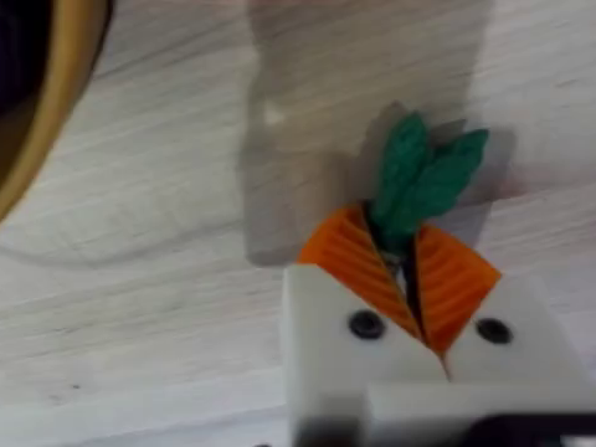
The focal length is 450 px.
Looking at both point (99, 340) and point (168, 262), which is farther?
point (99, 340)

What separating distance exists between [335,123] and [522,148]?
0.245ft

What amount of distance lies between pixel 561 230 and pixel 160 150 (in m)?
0.17

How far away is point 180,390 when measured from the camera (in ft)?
0.81

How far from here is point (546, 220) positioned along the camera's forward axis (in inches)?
8.00

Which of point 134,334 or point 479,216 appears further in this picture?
point 134,334

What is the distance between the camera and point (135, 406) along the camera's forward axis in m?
0.25

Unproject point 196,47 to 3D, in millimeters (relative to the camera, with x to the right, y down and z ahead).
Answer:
(-35, -60, 154)

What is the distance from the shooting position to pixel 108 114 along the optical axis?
0.537 ft

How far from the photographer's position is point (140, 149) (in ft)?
0.56

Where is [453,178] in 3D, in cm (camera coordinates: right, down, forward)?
(6.1, -1.8, 18.2)

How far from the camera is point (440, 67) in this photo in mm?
164

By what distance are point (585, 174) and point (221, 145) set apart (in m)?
0.15

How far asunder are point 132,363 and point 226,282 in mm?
75

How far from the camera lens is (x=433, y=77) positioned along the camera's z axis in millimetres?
166

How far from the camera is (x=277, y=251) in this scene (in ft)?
0.67

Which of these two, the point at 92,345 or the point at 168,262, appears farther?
the point at 92,345

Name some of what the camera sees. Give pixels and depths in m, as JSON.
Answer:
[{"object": "green toy vegetable", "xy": [420, 180], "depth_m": 0.182}]
